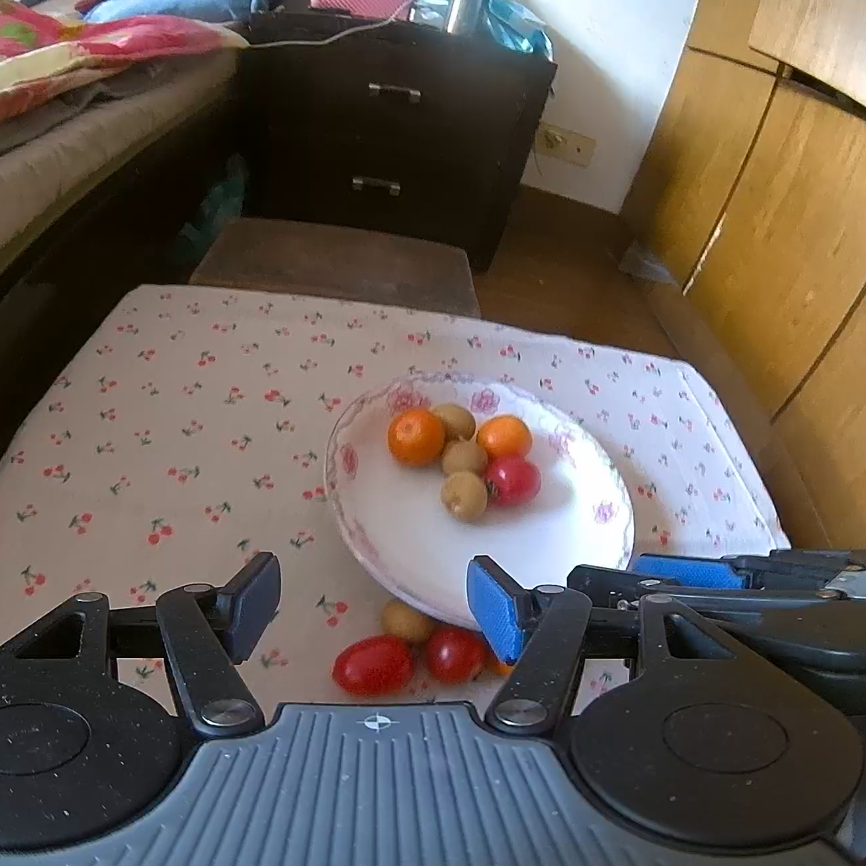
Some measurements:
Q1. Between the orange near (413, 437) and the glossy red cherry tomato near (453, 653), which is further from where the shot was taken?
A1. The orange, I'd say.

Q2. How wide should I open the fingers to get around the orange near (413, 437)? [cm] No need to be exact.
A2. It measures about 3 cm.

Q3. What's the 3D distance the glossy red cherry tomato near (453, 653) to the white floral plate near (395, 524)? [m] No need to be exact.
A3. About 0.08 m.

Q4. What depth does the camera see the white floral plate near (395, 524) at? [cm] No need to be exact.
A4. That's 27 cm.

